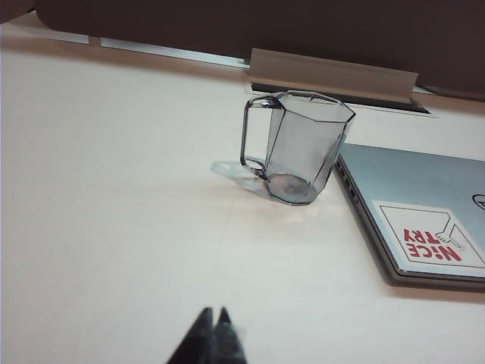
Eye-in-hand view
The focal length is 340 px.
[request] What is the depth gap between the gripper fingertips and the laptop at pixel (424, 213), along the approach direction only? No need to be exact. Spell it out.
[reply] Twenty-four centimetres.
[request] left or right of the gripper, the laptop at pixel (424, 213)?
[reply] Right.
